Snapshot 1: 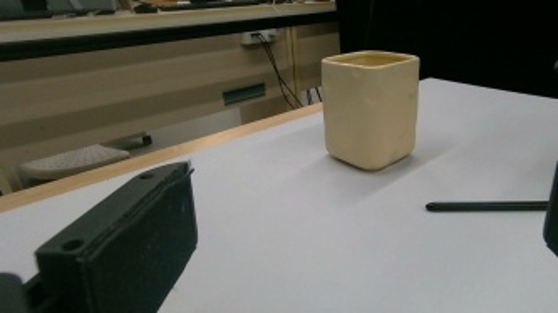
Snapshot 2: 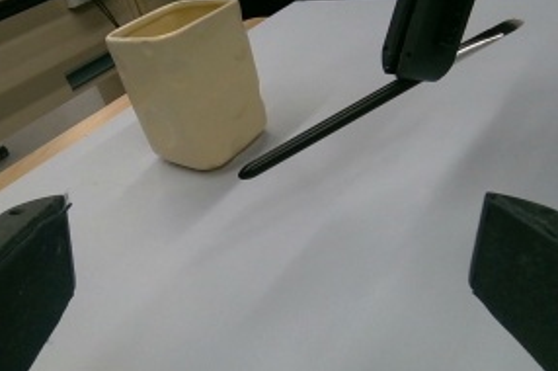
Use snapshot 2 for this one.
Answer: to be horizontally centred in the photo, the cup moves right.
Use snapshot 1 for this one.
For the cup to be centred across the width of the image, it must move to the left.
